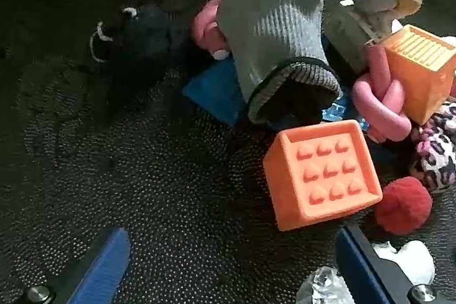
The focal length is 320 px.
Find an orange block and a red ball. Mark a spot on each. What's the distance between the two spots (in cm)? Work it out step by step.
Orange block: pixel (320, 171), depth ~ 17.2 cm
Red ball: pixel (403, 211), depth ~ 18.3 cm
Offset across the image ~ 6.9 cm
Depth offset = 18.3 - 17.2 = 1.1 cm
Distance = sqrt(offset across the image**2 + depth offset**2) = sqrt(6.9**2 + 1.1**2) = 7.0 cm
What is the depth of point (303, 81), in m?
0.171
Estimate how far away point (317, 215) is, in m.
0.161
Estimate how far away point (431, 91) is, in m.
0.199
